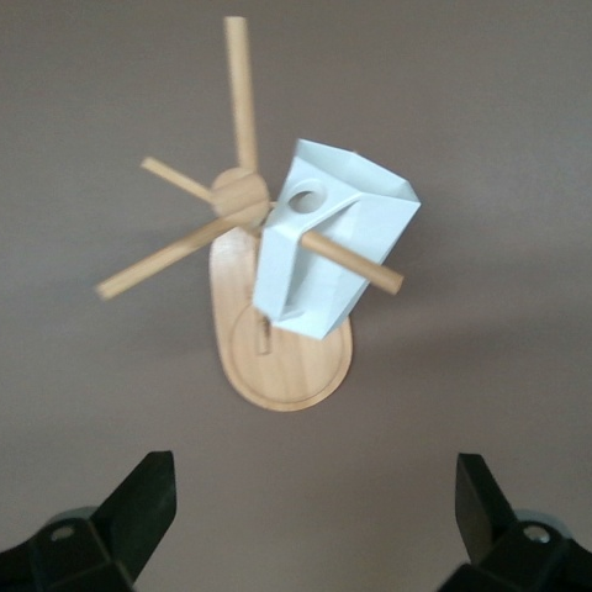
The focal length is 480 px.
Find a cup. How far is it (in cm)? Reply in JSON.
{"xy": [373, 210], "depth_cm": 25.1}
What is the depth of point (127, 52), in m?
0.47
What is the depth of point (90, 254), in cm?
48.3
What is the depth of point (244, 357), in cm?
49.9
